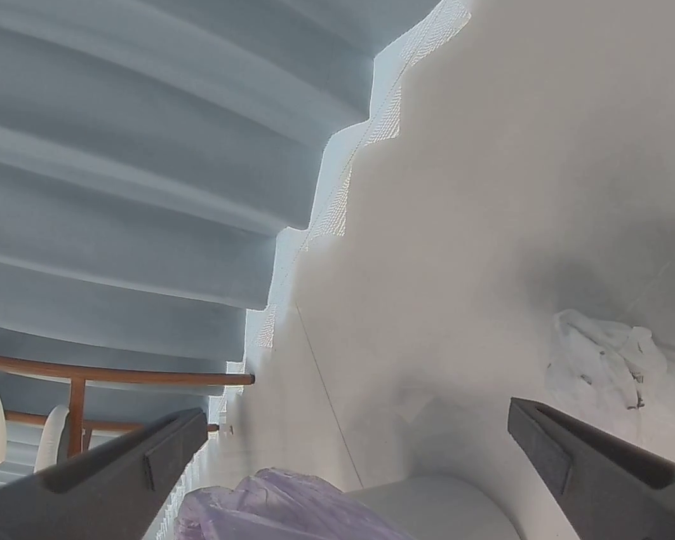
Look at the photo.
Okay, the spot at pixel (110, 344) versus the spot at pixel (406, 4): which one's closer to the camera?
Answer: The spot at pixel (406, 4) sits closer.
How far from the camera would you say the spot at pixel (150, 236) is? Answer in cm.
Answer: The camera is 57.3 centimeters from the spot at pixel (150, 236).
I'd like the distance from the camera to the spot at pixel (656, 303). Answer in cm.
Answer: I'd say 17.9 centimeters.
Let me know the depth of the spot at pixel (260, 8). Answer in cm.
Answer: 38.7 centimeters or so.
